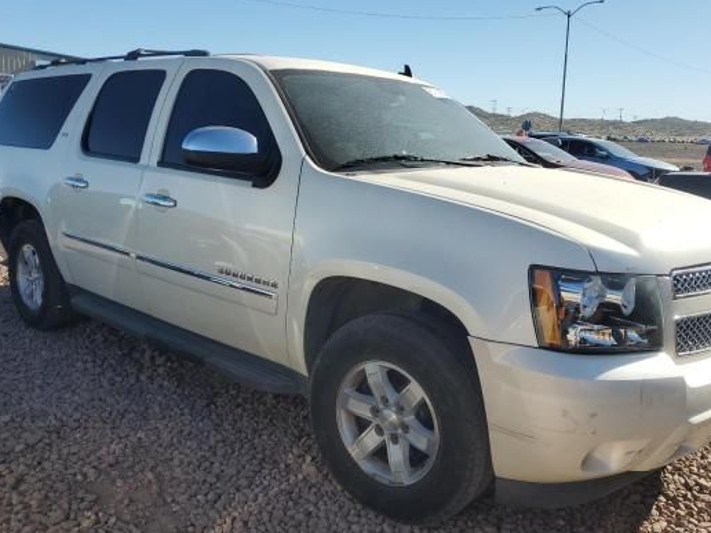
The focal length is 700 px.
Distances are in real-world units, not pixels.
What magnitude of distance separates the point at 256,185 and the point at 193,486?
1.38 meters

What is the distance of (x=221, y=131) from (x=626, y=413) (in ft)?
6.65

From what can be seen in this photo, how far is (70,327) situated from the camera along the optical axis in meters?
5.19

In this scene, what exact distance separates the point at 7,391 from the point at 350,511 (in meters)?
2.31

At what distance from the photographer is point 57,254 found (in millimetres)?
4749

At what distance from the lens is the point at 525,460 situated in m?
2.41

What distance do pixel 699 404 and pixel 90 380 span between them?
3347 mm

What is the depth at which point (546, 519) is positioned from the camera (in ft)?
9.50

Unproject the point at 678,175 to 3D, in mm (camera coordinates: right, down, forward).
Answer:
(3179, -894, 6802)

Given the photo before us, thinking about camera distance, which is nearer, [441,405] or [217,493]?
[441,405]

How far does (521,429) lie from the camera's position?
2361 mm

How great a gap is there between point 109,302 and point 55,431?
106cm

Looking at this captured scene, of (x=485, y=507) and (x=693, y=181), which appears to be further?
(x=693, y=181)

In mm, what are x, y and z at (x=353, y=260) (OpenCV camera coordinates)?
(-8, -22, 2802)

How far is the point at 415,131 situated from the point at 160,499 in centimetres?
218

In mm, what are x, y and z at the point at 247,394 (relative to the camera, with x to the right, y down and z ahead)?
(-634, 752, 4082)

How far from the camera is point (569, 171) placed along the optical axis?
386 cm

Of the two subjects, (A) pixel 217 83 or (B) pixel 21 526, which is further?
(A) pixel 217 83

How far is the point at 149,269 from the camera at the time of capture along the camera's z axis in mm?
3876

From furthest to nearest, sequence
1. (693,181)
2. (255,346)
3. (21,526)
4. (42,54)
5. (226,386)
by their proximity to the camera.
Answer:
1. (42,54)
2. (693,181)
3. (226,386)
4. (255,346)
5. (21,526)

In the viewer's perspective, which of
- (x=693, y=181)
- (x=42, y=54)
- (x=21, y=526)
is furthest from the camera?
(x=42, y=54)

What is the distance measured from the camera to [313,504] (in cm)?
296

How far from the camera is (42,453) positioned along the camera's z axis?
332cm
